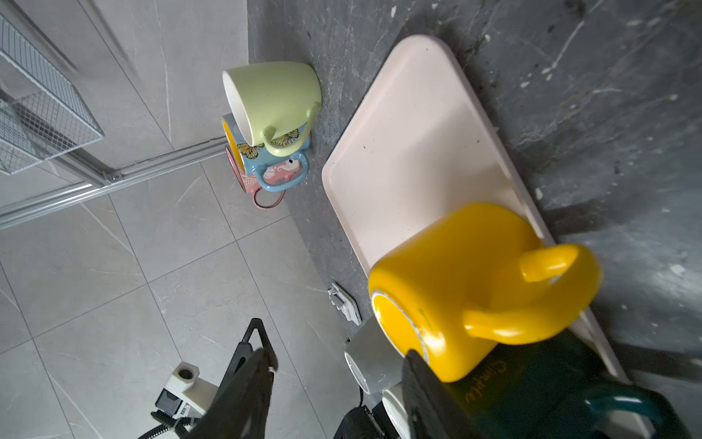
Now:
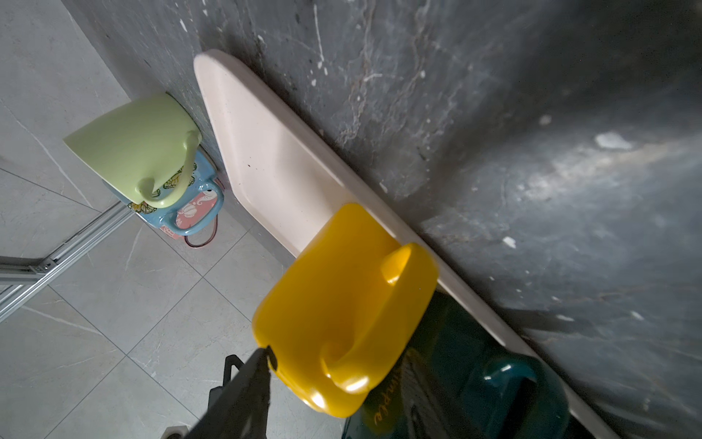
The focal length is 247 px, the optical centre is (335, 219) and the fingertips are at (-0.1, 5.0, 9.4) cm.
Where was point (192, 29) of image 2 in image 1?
[402, 17]
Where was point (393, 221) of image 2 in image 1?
[542, 225]
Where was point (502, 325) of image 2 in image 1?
[614, 358]
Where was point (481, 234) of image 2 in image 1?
[642, 258]
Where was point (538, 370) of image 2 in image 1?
[667, 409]
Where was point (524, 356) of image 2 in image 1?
[648, 391]
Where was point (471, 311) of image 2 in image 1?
[591, 331]
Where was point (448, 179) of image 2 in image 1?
[636, 197]
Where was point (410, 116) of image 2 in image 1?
[629, 132]
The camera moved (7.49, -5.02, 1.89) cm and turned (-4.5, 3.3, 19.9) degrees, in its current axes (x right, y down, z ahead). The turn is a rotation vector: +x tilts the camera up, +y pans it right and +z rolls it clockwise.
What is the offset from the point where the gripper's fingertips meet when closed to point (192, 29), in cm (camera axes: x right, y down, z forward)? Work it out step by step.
Same point in image 1: (402, 17)
Lens distortion: small
Corrected for the turn = (402, 17) rotated by (4.5, -3.3, -19.9) degrees = (311, -25)
Parallax in x = 311 − 192 = 119 px
Pixels from centre = 311 − 335 = -24 px
Depth = (focal length × move right − pixels from centre × move ahead) ÷ parallax = (247 × 7.49 − (-24) × 1.89) ÷ 119 = (1850.03 − (-45.36)) ÷ 119 = 1895.39 ÷ 119 = 15.9 cm
Right of the camera ≈ -9.1 cm
Down from the camera ≈ -11.5 cm
Offset = (right, down, depth) − fingertips = (-9.1, -11.5, 15.9) − (-0.1, 5.0, 9.4) = (-9.0, -16.5, 6.5) cm
Between the fingers? no
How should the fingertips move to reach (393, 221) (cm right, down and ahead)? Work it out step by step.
Same point in image 1: (542, 225)
Lens distortion: small
Corrected for the turn = (542, 225) rotated by (4.5, -3.3, -19.9) degrees = (508, 140)
Parallax in x = 508 − 393 = 115 px
Pixels from centre = 508 − 335 = 173 px
Depth = (focal length × move right − pixels from centre × move ahead) ÷ parallax = (247 × 7.49 − 173 × 1.89) ÷ 115 = (1850.03 − 326.97) ÷ 115 = 1523.06 ÷ 115 = 13.2 cm
Right of the camera = (x − centre x) × depth ÷ focal length = (393 − 335) × 13.2 ÷ 247 = 3.1 cm
Down from the camera = (y − centre y) × depth ÷ focal length = (221 − 219) × 13.2 ÷ 247 = 0.1 cm
Offset = (right, down, depth) − fingertips = (3.1, 0.1, 13.2) − (-0.1, 5.0, 9.4) = (3.2, -4.9, 3.8) cm
Between the fingers? no
